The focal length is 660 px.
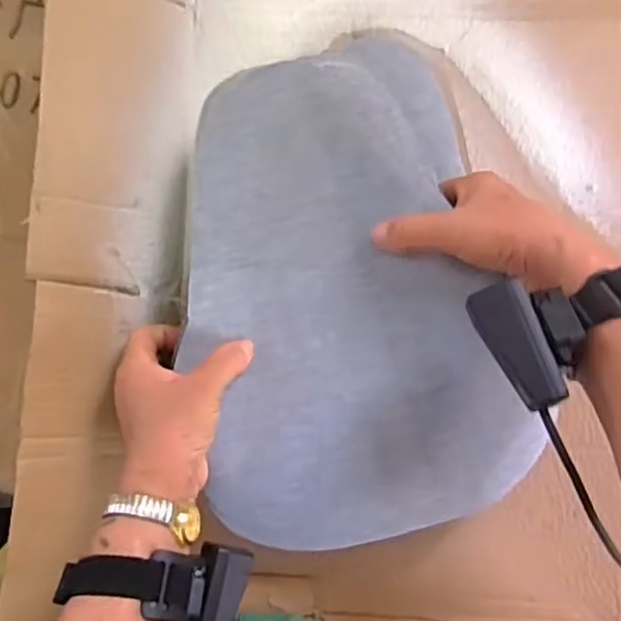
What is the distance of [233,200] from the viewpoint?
459 millimetres

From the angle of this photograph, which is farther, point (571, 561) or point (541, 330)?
point (571, 561)

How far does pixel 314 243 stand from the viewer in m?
0.46

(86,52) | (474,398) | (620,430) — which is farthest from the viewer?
(86,52)

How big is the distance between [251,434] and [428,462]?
119mm

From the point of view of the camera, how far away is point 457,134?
0.53 metres

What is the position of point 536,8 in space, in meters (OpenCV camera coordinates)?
(0.185, -0.247, 0.537)

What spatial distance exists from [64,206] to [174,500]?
22.0 cm

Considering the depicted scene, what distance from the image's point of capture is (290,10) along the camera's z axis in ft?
1.77

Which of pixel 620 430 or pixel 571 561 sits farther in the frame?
pixel 571 561

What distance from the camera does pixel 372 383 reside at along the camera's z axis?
1.482 ft

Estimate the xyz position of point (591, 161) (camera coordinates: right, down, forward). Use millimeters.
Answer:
(223, -119, 524)

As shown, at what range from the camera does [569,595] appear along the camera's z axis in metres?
0.50

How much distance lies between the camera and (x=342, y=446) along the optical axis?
45.1 centimetres

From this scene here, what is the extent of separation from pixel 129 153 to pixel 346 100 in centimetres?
16.7

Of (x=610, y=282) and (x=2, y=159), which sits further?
(x=2, y=159)

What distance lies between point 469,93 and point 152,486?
0.38 m

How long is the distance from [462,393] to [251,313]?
0.15 meters

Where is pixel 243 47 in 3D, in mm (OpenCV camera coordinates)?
(-55, -216, 540)

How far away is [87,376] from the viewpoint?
1.551 feet

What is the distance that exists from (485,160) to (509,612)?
34.9 cm

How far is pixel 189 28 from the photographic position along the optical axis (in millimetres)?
539

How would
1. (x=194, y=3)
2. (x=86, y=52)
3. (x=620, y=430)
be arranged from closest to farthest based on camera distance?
(x=620, y=430) → (x=86, y=52) → (x=194, y=3)
